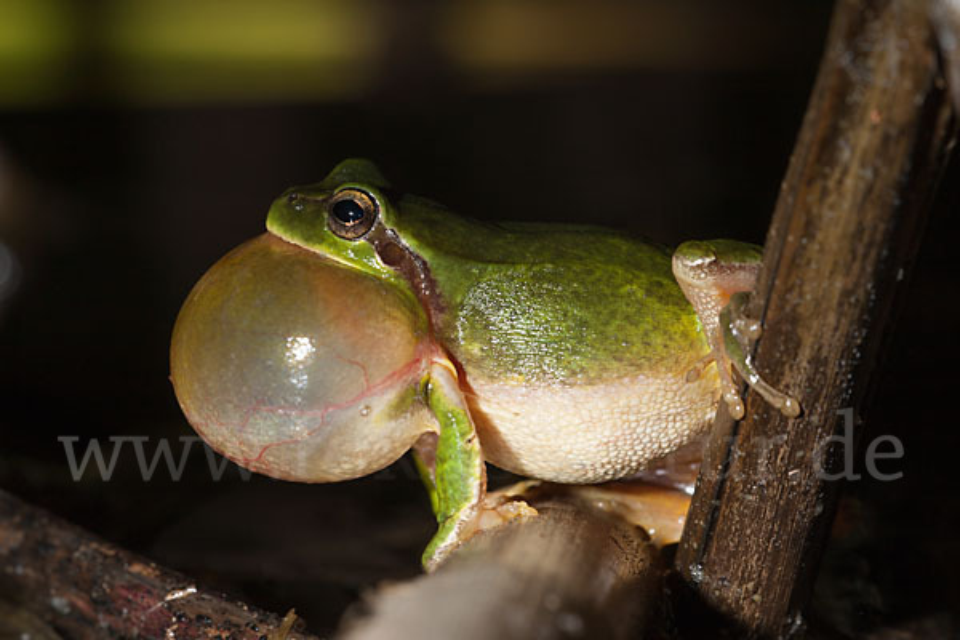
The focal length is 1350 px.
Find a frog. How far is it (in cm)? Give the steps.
Position in the image: (460, 346)
Edges: (172, 341), (796, 404)
Apparent size = sqrt((796 - 172)**2 + (404 - 341)**2) = 627 px
True size ~ 4.8 cm
Distance = focal length * true size / apparent size = 1350 * 4.8 / 627 = 10.3 cm
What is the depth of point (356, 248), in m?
0.10
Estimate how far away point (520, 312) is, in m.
0.10
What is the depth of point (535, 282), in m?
0.10
